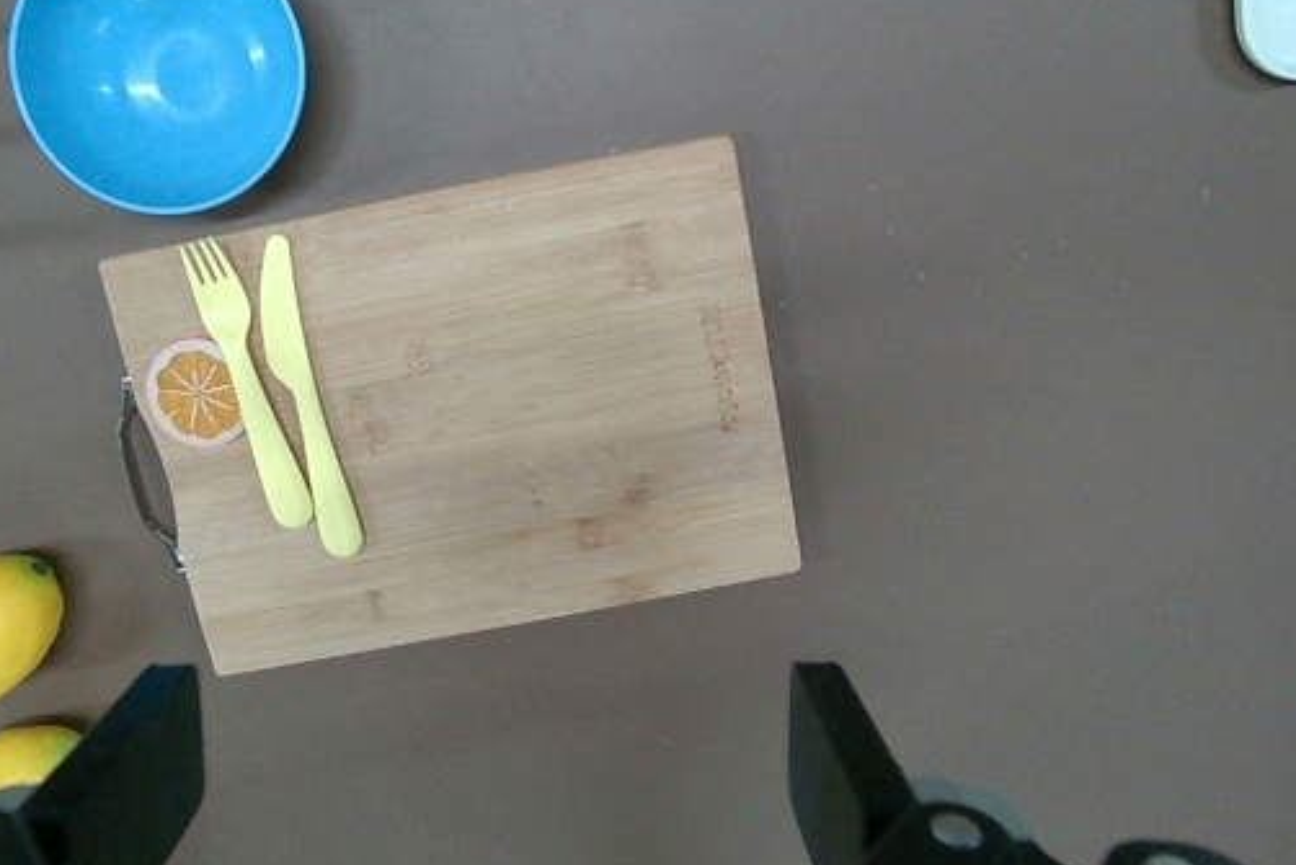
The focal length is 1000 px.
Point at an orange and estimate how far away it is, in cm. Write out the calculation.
Position in the image: (187, 380)
Edges: (176, 342), (205, 446)
Size in the image = sqrt((205 - 176)**2 + (446 - 342)**2) = 108 px
Real size ~ 5.7 cm
Depth = focal length * real size / size in the image = 1000 * 5.7 / 108 = 52.8 cm
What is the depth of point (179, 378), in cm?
51.7
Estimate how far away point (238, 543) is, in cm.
53.6
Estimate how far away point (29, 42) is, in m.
0.453
